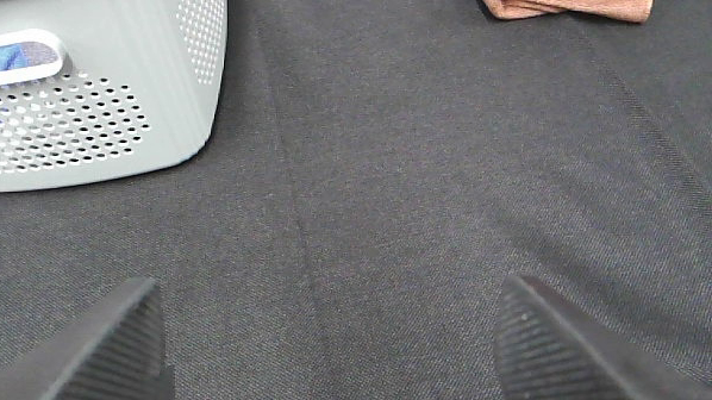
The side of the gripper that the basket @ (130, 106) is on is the left.
